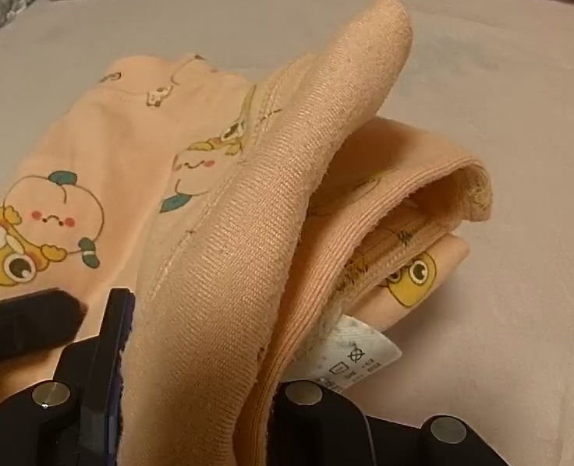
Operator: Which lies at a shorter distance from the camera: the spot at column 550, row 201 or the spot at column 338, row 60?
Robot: the spot at column 338, row 60
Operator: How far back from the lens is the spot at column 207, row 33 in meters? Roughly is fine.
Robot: 0.36 m
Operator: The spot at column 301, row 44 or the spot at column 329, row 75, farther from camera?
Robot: the spot at column 301, row 44
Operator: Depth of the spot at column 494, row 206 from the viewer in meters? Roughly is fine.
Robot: 0.21 m
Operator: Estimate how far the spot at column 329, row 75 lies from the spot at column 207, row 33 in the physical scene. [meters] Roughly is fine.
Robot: 0.31 m
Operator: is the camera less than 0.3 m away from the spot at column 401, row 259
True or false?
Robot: true
